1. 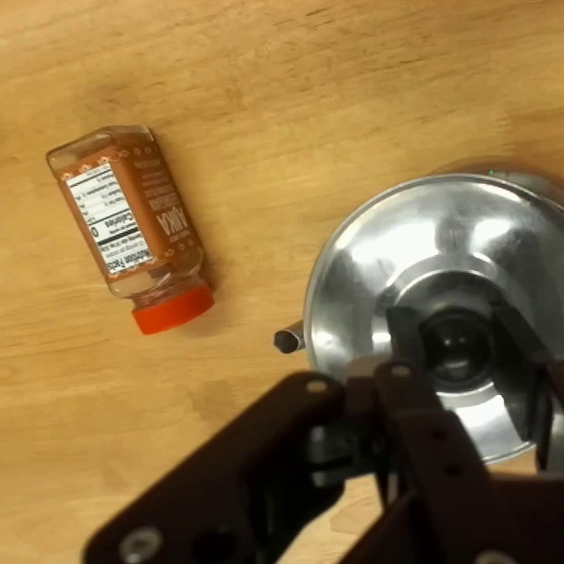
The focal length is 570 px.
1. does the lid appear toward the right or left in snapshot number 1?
right
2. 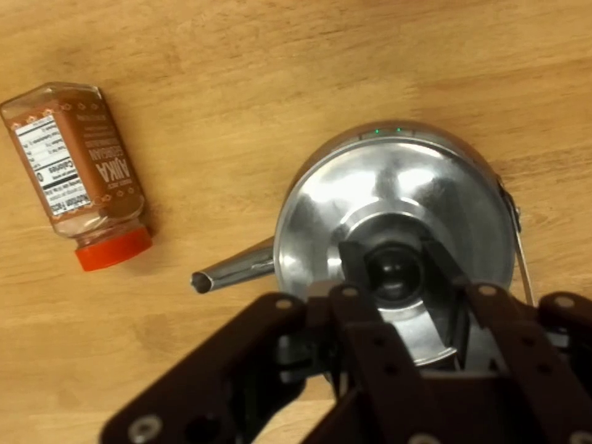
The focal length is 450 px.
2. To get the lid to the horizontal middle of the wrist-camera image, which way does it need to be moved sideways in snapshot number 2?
left
